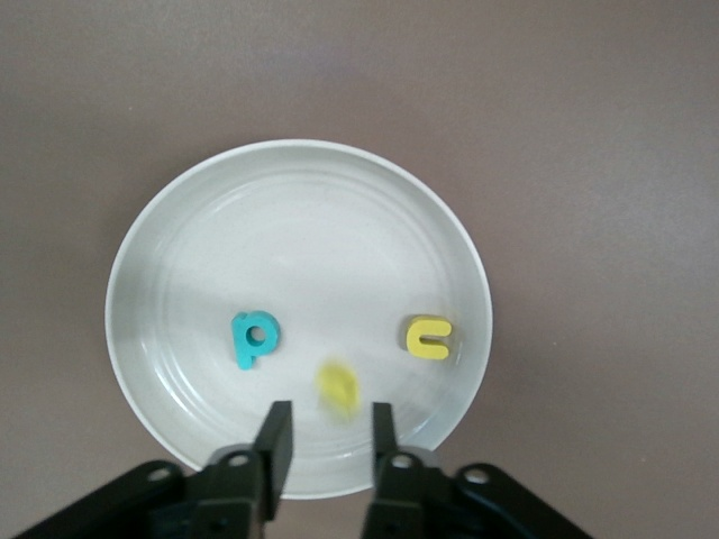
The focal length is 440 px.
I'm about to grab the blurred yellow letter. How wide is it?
0.9 inches
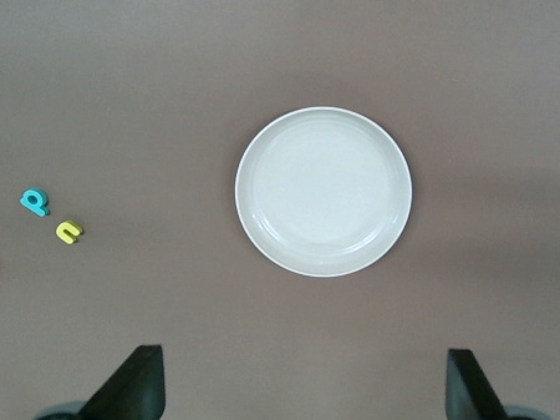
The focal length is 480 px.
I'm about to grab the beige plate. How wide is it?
7.9 inches
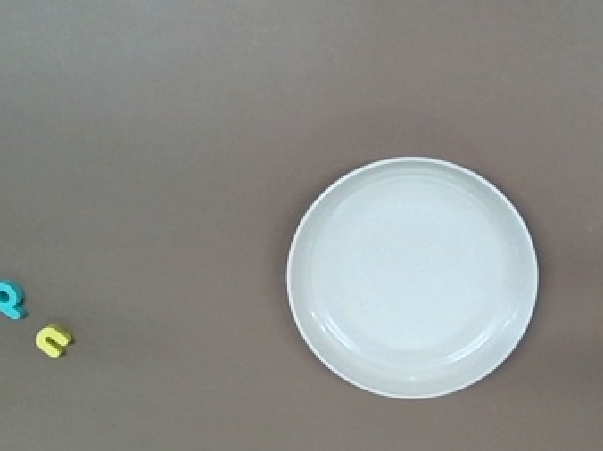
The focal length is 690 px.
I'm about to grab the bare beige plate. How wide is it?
7.9 inches
